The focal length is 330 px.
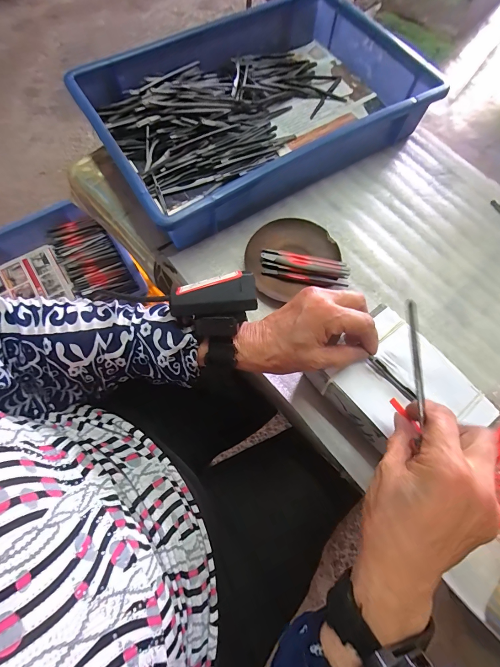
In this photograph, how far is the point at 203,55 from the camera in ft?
1.54

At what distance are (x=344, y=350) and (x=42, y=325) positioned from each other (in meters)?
0.25

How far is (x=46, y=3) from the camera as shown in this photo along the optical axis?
146.5cm

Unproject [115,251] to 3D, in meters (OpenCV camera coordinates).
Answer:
(-0.294, -0.180, 0.720)

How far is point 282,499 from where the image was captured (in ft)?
1.36

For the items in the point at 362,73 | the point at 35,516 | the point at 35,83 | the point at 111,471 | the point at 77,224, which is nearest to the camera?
the point at 35,516

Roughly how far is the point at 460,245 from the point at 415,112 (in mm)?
187

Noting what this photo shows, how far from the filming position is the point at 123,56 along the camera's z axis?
43.1cm

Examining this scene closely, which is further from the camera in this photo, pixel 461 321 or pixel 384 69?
pixel 384 69

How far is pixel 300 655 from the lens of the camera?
0.690ft

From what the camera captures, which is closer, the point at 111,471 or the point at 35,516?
the point at 35,516

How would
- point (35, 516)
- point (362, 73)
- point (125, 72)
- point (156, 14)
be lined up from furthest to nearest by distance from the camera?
1. point (156, 14)
2. point (362, 73)
3. point (125, 72)
4. point (35, 516)

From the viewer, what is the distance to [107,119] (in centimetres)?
45.1

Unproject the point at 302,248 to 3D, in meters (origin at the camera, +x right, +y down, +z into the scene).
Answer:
(0.067, -0.108, 0.413)

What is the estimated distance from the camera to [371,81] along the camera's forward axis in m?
0.50

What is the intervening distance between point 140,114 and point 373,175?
33.2 centimetres

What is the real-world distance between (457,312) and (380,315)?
0.14 meters

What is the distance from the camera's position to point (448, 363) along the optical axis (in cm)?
30.2

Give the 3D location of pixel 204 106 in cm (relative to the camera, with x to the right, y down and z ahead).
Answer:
(-6.2, -30.8, 44.2)

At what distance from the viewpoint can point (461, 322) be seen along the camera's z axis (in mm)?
385

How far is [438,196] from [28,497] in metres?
0.55

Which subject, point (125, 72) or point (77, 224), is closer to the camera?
point (125, 72)

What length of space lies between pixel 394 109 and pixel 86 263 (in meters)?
0.63
